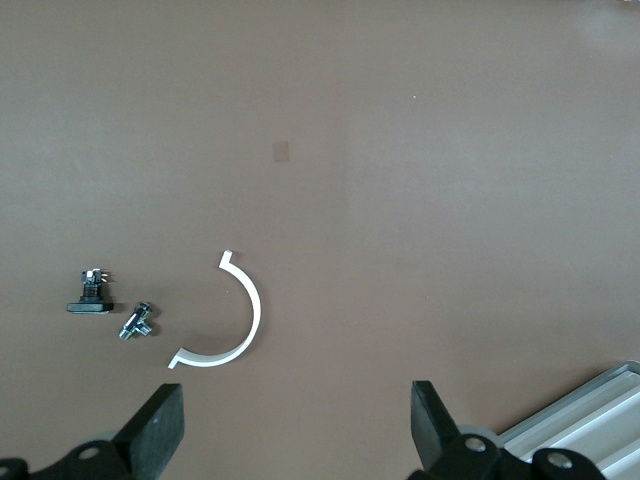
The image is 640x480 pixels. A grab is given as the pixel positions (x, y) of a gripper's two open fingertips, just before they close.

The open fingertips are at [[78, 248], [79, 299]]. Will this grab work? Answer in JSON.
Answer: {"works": false, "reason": "finger_hits_object"}

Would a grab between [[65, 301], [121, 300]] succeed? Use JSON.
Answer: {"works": true}

